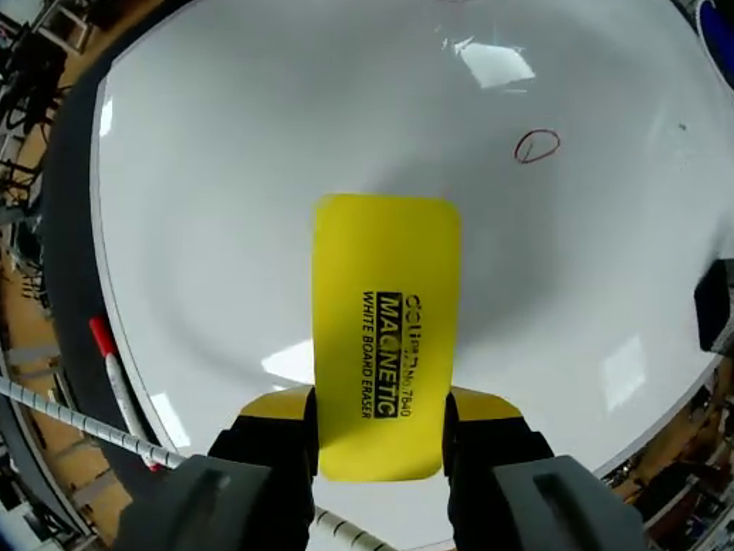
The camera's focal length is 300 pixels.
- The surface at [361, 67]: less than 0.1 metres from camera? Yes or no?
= no
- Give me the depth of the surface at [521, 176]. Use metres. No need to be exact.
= 0.16
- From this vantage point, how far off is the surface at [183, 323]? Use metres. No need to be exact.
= 0.18
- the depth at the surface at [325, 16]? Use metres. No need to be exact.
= 0.17
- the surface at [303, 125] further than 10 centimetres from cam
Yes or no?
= yes
